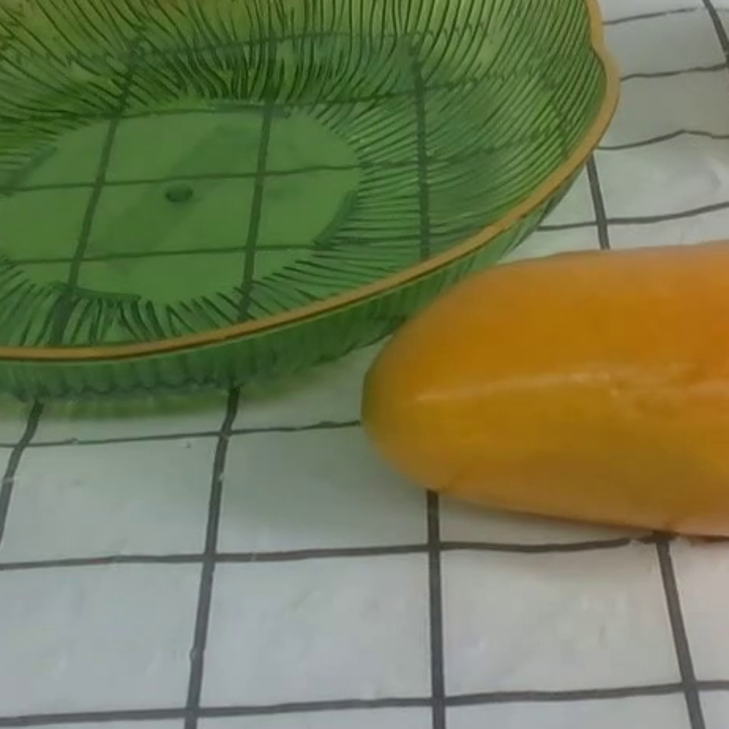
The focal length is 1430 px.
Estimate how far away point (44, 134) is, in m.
0.44
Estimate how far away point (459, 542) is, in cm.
30.1
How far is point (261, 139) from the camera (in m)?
0.43
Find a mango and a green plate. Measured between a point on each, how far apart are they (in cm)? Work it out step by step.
Mango: at (672, 382), depth: about 26.5 cm
Green plate: at (106, 355), depth: about 30.1 cm
Difference across the image: about 11.2 cm
Depth difference = 30.1 - 26.5 = 3.6 cm
Distance = sqrt(difference across the image^2 + depth difference^2) = sqrt(11.2^2 + 3.6^2) = 11.8 cm
